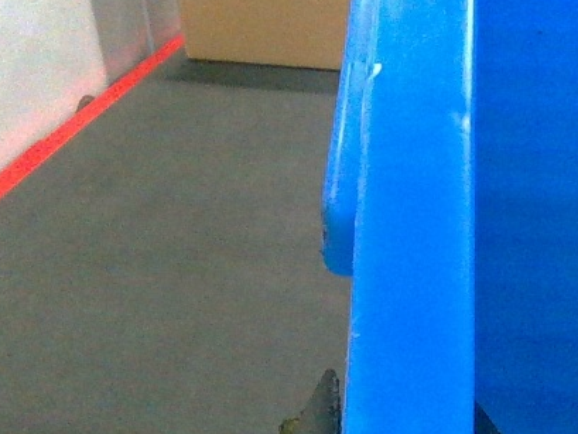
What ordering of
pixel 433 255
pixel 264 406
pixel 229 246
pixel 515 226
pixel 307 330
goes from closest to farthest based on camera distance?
pixel 433 255 < pixel 515 226 < pixel 264 406 < pixel 307 330 < pixel 229 246

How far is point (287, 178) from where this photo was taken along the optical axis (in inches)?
31.44

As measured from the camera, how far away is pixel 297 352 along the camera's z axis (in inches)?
19.99

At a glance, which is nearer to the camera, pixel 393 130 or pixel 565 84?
pixel 393 130

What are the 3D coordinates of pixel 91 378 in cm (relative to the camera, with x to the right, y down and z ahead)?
(-17.0, 14.0, 49.8)

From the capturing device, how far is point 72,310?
1.905ft

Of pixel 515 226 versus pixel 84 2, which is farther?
pixel 84 2

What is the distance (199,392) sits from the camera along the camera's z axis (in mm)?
475

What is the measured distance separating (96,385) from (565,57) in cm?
43.0

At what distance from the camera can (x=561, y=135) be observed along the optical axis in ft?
0.80

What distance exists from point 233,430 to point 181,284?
20.3cm

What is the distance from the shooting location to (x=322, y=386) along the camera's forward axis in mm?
93

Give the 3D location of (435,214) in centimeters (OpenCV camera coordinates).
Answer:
(1.8, 0.0, 7.0)

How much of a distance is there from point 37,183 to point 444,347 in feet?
2.77

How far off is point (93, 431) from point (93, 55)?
80.2 cm

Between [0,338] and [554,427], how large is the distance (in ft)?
1.68

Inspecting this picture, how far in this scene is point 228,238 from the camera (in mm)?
678

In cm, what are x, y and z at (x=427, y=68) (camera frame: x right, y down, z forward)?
(1.9, -2.0, 7.9)

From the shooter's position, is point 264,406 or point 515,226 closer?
point 515,226

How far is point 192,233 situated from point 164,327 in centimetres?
16.5

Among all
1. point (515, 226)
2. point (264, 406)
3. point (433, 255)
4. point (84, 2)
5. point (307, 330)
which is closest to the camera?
point (433, 255)

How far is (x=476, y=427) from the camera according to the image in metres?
0.08

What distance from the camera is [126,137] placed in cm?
93.6
